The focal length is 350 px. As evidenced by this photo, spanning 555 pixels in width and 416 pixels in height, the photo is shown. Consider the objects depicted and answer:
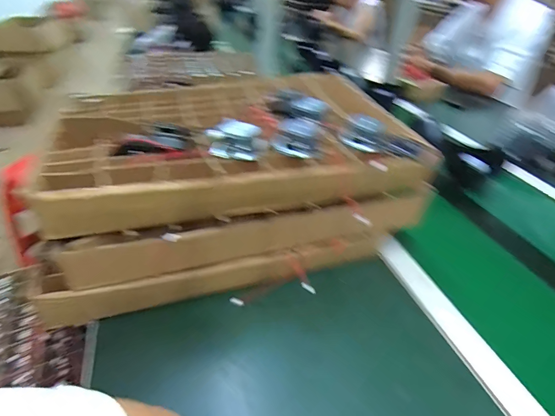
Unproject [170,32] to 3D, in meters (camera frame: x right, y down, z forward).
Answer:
(-0.429, -0.703, 1.393)

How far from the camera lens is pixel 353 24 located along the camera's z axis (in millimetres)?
2093

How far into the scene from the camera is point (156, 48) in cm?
128.0

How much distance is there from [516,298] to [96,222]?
53.8cm

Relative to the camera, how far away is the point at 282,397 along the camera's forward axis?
0.493 metres

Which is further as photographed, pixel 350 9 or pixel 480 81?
pixel 350 9

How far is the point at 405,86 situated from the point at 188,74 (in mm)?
685

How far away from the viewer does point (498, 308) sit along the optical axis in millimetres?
491

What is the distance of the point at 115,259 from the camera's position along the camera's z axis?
1.182ft

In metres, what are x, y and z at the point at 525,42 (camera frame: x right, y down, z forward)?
(0.856, -0.571, 1.200)

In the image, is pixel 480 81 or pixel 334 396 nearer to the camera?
pixel 334 396

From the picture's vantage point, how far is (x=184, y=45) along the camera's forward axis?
1342mm

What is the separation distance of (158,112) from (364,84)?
79.7cm

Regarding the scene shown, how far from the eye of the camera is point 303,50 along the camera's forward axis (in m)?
1.413

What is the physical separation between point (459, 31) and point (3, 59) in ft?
6.482

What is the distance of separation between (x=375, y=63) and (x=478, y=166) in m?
1.697

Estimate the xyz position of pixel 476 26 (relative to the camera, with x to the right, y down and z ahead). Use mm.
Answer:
(820, -746, 1434)

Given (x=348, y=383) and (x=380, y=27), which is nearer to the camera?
(x=348, y=383)

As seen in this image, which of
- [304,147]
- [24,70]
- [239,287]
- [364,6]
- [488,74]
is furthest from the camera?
[364,6]

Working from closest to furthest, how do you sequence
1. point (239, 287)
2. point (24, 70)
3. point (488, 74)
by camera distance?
point (239, 287)
point (488, 74)
point (24, 70)

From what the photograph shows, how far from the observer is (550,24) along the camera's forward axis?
3.781 feet

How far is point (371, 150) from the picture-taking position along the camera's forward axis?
44.0cm

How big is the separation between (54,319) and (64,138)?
0.206 m
